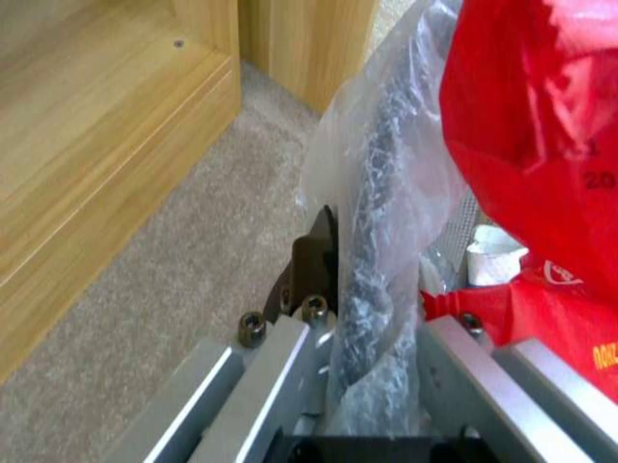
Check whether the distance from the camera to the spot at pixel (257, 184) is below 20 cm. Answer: No
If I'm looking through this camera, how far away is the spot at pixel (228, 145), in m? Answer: About 0.508 m
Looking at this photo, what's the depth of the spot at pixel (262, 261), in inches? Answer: About 17.2 in
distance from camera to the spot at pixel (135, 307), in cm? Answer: About 38.6 cm
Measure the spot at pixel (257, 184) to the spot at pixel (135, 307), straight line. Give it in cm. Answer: About 21.0 cm
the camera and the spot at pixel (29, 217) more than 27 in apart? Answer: No
